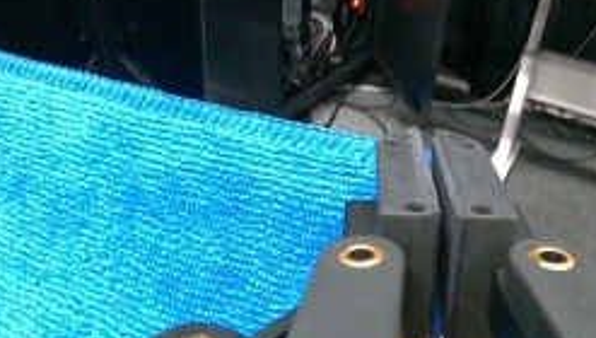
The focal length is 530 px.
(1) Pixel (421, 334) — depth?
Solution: 0.08 m.
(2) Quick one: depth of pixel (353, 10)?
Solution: 1.92 m.
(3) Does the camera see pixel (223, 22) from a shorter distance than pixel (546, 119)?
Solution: Yes.
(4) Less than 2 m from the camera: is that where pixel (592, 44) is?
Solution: Yes.
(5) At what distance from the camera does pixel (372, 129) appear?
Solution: 1.76 m.
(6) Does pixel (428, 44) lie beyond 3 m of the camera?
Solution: No.
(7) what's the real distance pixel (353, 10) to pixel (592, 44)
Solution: 0.84 m.
